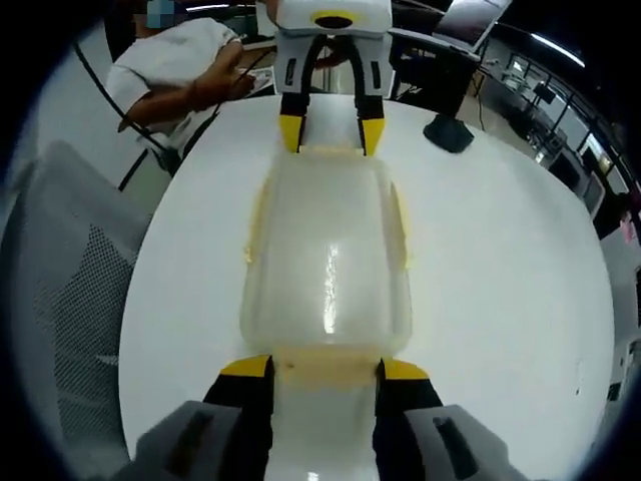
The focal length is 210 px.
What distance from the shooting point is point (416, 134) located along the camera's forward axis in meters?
0.233

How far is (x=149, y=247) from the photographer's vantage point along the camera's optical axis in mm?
156

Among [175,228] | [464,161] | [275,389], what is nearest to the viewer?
[275,389]

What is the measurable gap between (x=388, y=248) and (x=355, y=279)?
4.0 centimetres

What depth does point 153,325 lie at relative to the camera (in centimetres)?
12.6

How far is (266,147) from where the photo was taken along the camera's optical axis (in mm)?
209

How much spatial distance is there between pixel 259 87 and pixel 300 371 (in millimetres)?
725

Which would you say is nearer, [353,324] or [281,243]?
[353,324]

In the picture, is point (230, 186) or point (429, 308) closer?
point (429, 308)

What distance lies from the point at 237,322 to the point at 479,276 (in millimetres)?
201

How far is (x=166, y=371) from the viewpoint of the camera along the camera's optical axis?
11.2 cm

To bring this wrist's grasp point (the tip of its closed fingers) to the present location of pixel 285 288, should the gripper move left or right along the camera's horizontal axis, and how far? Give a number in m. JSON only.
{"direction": "left", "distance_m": 0.034}

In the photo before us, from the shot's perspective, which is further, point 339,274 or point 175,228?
point 175,228

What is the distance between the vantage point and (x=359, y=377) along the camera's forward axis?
111 millimetres

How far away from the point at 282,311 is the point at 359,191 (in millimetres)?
119

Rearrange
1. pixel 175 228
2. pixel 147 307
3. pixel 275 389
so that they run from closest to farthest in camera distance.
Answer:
1. pixel 275 389
2. pixel 147 307
3. pixel 175 228

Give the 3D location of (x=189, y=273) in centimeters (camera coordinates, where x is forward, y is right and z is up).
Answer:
(14.7, -10.6, -1.5)

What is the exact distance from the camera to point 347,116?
243 mm

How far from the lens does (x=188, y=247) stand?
6.17 inches

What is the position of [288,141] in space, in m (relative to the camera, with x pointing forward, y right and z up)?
(0.180, -0.030, 0.107)

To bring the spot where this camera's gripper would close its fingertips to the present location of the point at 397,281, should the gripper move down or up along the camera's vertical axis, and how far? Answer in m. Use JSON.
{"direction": "up", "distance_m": 0.036}

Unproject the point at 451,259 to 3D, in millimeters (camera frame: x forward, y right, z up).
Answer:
(156, 111, -4)

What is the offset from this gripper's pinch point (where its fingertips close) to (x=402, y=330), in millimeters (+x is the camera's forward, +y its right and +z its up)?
(3, 44, 3)

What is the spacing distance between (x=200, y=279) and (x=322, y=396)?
0.402ft

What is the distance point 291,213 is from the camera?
167 mm

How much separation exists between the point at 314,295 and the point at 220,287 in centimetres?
7.1

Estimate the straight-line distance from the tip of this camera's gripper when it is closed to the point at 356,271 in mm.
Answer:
47
